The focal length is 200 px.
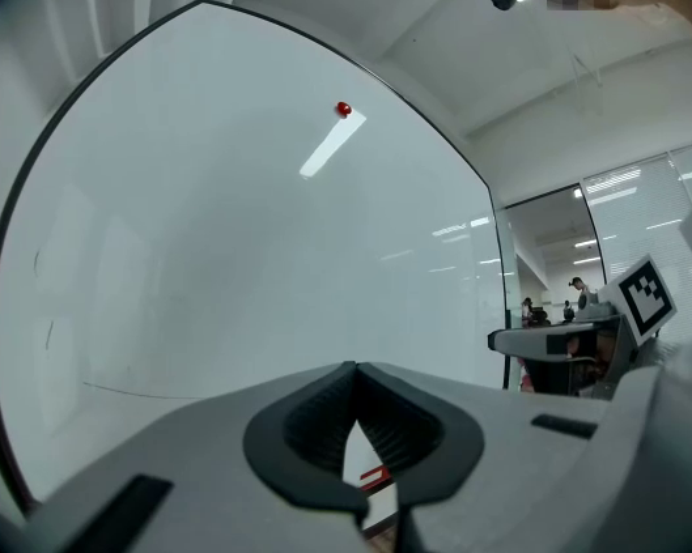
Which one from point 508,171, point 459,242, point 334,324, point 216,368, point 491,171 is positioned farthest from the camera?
point 491,171

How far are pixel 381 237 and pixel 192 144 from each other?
285 millimetres

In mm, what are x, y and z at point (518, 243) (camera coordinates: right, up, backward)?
(2905, 526, -2654)

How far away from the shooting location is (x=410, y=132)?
16.46 inches

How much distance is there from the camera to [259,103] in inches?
8.47

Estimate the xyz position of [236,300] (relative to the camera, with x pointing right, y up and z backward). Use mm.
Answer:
(-111, -25, -188)

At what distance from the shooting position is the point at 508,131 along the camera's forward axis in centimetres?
174.3

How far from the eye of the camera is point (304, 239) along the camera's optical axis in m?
0.236

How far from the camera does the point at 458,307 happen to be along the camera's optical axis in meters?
0.417

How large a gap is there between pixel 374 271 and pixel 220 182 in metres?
0.231

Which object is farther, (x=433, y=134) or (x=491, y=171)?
(x=491, y=171)

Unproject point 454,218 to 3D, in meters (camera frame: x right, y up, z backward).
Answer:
(0.285, 0.150, -0.466)

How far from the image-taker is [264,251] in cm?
20.9

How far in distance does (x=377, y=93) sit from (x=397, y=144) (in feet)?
0.545

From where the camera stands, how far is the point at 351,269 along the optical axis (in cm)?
26.8

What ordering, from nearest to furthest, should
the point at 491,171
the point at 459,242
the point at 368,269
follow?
the point at 368,269
the point at 459,242
the point at 491,171

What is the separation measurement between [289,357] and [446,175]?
1.927 ft

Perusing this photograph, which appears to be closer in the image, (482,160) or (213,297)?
(213,297)

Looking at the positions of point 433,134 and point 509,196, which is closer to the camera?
point 433,134

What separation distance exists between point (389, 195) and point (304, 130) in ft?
0.584

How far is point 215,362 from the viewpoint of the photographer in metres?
0.169

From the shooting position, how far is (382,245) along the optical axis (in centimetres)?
30.6

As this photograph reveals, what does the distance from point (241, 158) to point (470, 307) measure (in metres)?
0.557
